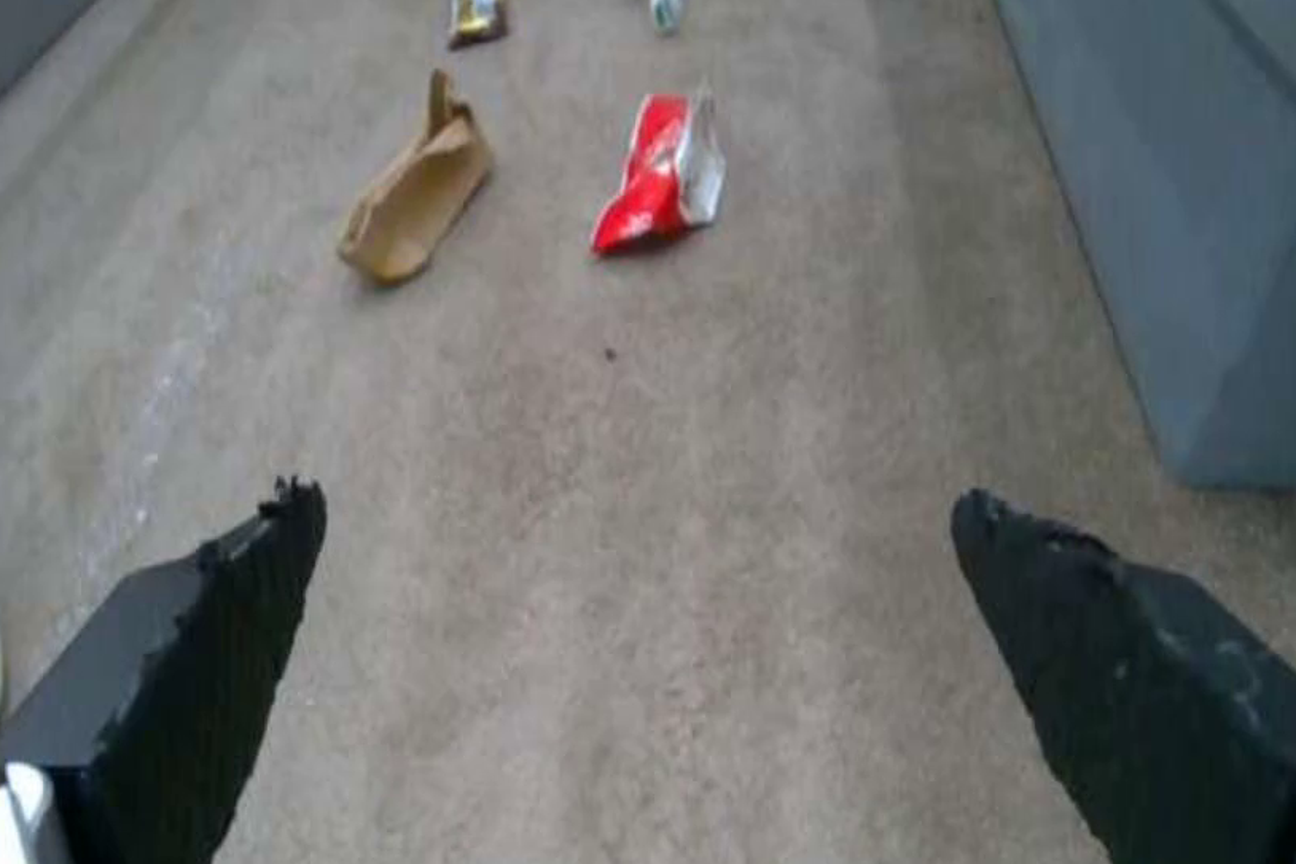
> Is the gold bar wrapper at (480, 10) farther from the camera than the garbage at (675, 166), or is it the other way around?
the gold bar wrapper
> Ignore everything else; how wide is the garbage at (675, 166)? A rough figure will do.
8 centimeters
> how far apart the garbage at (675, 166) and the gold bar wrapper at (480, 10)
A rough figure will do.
43 centimeters
